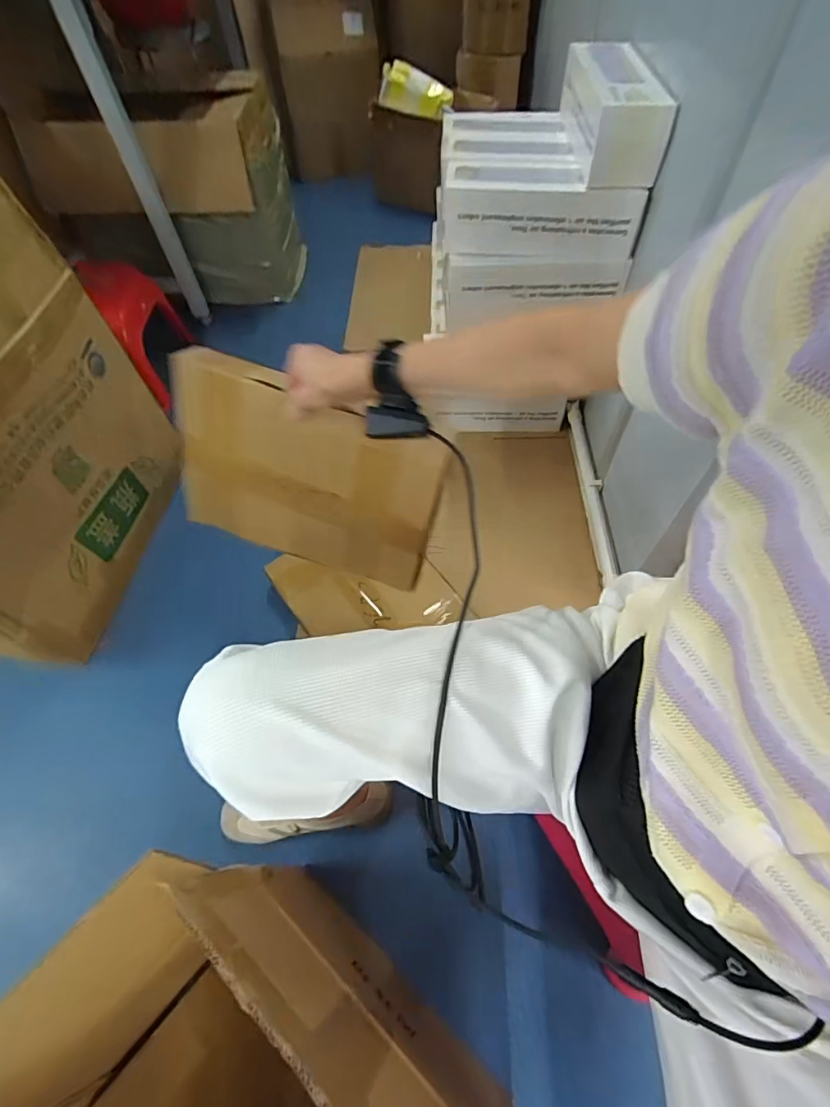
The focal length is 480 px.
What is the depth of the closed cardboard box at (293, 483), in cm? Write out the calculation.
Edge pixels: (173, 412), (440, 501)
True size: about 38.5 cm
Size in the image = sqrt((440 - 173)^2 + (501 - 412)^2) = 281 px
Depth = focal length * true size / size in the image = 480 * 38.5 / 281 = 65.8 cm
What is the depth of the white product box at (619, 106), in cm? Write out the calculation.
Edge pixels: (616, 41), (616, 189)
True size: about 24.9 cm
Size in the image = 189 - 41 = 148 px
Depth = focal length * true size / size in the image = 480 * 24.9 / 148 = 80.8 cm
